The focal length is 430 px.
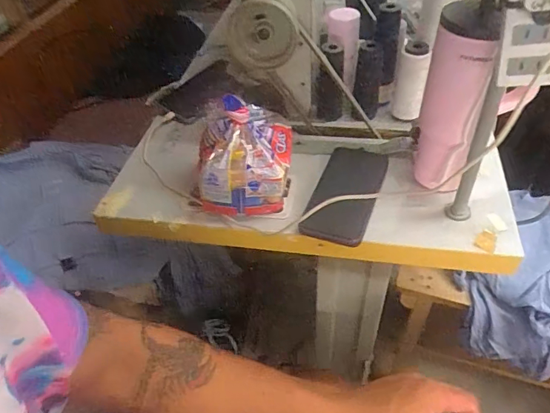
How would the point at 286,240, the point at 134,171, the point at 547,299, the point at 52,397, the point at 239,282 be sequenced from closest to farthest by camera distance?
the point at 52,397 < the point at 286,240 < the point at 134,171 < the point at 547,299 < the point at 239,282

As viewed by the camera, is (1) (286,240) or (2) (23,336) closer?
(2) (23,336)

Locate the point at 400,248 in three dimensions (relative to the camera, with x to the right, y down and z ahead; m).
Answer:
(0.149, 0.049, 0.514)

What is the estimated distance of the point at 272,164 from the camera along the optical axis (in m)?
0.523

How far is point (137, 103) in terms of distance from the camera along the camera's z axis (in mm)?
1140

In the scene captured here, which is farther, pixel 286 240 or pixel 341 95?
pixel 341 95

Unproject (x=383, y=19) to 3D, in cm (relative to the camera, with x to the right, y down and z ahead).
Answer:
(15.3, -26.4, 61.6)

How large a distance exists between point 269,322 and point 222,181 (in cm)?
81.2

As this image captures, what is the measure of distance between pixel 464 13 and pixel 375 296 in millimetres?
453

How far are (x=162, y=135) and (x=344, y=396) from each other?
46.2 cm

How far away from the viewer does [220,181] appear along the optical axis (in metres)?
0.525

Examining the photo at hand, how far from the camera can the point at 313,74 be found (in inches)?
24.85

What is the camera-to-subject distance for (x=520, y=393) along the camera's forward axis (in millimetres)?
1109

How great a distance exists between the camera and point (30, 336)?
295 mm

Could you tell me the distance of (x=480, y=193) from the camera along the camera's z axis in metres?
0.564

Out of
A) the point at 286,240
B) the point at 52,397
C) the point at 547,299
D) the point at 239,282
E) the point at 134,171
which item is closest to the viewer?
the point at 52,397

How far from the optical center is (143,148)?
0.656 metres

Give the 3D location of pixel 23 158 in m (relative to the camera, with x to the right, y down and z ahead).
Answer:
(-0.508, -0.097, 0.876)

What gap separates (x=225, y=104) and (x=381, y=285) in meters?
0.399

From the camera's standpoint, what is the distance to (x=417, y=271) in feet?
2.660

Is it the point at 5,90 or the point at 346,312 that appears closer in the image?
the point at 346,312

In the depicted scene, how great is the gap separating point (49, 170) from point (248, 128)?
0.547 metres
